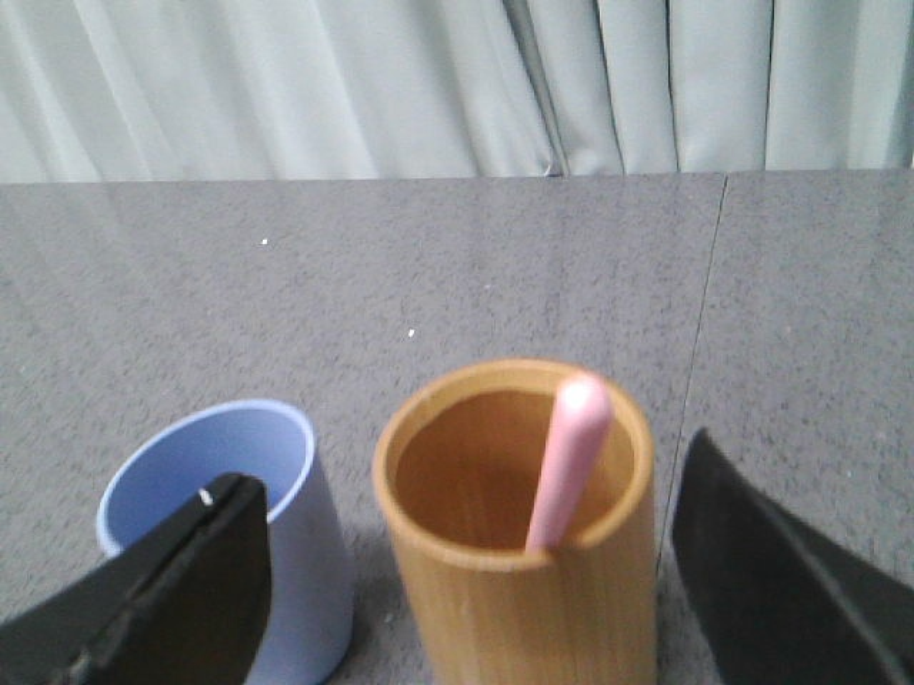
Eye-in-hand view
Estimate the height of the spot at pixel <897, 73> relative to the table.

7.3 centimeters.

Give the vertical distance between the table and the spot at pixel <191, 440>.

9.9 centimeters.

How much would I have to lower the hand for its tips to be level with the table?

18.5 centimeters.

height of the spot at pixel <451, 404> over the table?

12.4 centimeters.

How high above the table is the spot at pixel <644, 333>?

0.0 centimeters.

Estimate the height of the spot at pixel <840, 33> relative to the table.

10.6 centimeters.

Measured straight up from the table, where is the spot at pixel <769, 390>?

0.0 centimeters.

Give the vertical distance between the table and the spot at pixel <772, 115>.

4.7 centimeters.

